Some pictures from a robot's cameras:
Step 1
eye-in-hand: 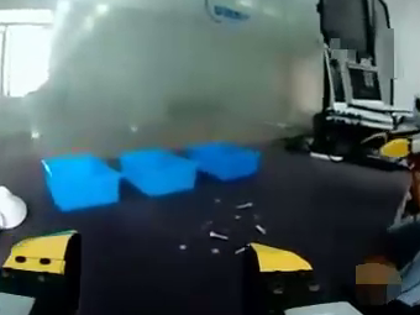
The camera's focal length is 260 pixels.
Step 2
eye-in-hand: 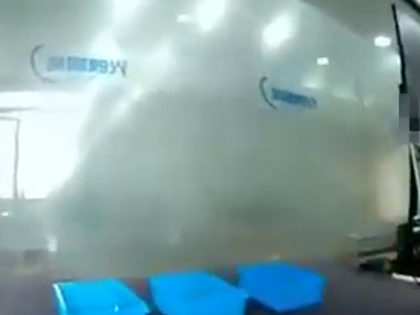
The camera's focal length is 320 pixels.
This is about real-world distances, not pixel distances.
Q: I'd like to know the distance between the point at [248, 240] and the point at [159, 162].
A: 349 mm.
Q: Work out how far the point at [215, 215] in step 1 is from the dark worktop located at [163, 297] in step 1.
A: 210 mm.
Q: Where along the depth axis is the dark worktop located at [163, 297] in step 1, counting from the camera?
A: 235 mm.
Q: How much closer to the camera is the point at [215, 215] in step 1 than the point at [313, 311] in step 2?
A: 73 mm.
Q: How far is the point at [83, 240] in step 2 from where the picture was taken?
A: 693 mm.
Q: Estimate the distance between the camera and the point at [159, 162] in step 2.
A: 800 mm.
